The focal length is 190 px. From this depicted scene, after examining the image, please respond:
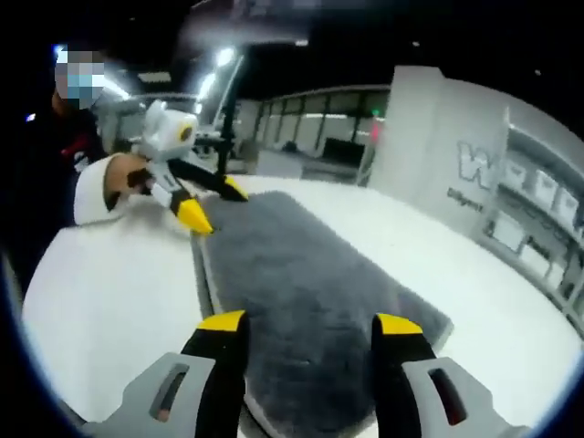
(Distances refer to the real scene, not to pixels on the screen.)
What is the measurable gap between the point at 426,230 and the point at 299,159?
1.808 metres

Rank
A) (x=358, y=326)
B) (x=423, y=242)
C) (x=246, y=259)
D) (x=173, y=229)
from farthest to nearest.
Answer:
(x=423, y=242)
(x=173, y=229)
(x=246, y=259)
(x=358, y=326)

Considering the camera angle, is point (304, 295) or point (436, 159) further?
point (436, 159)

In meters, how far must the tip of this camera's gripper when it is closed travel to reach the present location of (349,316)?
0.024

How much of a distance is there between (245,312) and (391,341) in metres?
0.084

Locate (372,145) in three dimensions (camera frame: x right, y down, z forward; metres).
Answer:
(0.947, -1.131, 2.420)

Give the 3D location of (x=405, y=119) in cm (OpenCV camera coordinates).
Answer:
(131.9, -139.7, 200.6)

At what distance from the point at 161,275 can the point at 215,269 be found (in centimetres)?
6.7

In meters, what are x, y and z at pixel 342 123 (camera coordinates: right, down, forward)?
(0.792, -2.159, 3.601)

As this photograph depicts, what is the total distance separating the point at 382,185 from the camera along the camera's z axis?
2413 mm

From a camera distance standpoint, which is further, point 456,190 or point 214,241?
point 456,190

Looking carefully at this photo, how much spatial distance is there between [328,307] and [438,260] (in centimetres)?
33.1

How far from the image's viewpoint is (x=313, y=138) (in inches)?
166.47

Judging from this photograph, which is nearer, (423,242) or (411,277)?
(411,277)

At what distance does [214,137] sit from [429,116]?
251.2cm

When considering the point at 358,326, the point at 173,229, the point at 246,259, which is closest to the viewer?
the point at 358,326

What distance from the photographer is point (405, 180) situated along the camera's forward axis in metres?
2.179

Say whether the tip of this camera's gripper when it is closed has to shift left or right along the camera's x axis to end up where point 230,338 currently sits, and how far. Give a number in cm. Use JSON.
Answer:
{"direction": "left", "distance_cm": 4.6}

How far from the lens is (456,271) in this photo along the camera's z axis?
304 millimetres

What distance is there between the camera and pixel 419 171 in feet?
6.658

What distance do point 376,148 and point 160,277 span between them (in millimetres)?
2761

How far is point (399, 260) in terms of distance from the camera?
297 millimetres

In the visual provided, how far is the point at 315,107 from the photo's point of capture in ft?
13.298

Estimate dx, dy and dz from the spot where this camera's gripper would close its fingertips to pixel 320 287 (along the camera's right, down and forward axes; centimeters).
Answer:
(0.2, -0.5, 2.6)

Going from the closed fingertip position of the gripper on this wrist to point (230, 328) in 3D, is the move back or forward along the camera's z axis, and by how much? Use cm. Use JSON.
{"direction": "back", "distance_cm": 4.6}

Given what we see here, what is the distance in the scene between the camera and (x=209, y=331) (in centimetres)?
7.7

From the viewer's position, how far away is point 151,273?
0.470 feet
